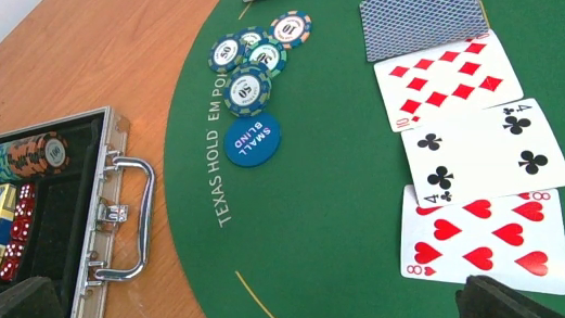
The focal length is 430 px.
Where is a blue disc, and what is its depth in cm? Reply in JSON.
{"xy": [252, 139], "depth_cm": 34.2}
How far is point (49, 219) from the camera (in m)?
0.395
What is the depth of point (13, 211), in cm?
40.7
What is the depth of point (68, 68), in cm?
49.2
